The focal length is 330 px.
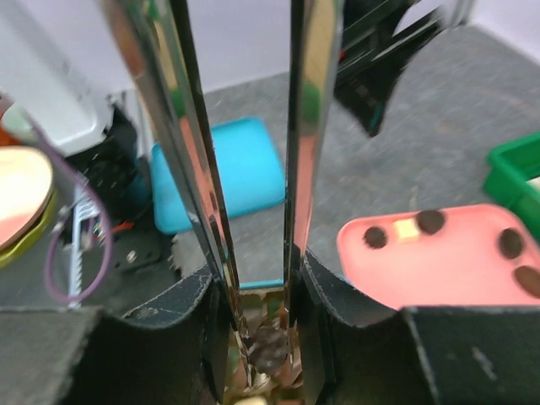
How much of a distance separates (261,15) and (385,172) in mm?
393

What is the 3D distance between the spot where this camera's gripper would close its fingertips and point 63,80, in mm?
270

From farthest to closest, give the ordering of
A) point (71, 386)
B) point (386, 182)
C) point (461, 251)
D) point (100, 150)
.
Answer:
1. point (386, 182)
2. point (461, 251)
3. point (100, 150)
4. point (71, 386)

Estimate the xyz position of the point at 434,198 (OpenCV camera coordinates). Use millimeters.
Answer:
(222, -6, 440)

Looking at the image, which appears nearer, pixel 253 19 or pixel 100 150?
pixel 100 150

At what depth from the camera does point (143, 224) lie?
440mm

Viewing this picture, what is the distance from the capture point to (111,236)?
15.65 inches

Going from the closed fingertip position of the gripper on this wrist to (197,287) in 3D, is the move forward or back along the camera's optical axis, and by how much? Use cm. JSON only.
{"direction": "back", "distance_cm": 5.6}

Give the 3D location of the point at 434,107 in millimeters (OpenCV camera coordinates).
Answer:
(281, -161, 552)

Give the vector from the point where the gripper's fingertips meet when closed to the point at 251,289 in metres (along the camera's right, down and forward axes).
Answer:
(-0.015, 0.065, 0.178)

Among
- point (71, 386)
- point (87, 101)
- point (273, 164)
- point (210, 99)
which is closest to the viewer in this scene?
point (71, 386)

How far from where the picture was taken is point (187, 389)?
61mm

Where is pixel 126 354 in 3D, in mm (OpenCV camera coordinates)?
(-17, 18, 38)

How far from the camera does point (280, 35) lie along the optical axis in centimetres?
66.8

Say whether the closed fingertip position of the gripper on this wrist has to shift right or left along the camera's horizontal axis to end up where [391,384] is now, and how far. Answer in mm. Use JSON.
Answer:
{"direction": "right", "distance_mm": 16}

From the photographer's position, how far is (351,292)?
3.48 inches

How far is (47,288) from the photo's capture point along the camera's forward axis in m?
0.405

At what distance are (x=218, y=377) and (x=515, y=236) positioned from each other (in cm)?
41.6

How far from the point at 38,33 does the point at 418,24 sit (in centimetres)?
31.3

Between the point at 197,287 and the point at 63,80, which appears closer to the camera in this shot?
the point at 197,287

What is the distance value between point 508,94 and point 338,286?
2.106ft

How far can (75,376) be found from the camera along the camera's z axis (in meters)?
0.030

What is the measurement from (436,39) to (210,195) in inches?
31.16

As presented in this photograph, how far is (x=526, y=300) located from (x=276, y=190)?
12.41 inches

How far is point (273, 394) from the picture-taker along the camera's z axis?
0.299m

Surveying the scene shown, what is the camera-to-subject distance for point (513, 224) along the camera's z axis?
394mm
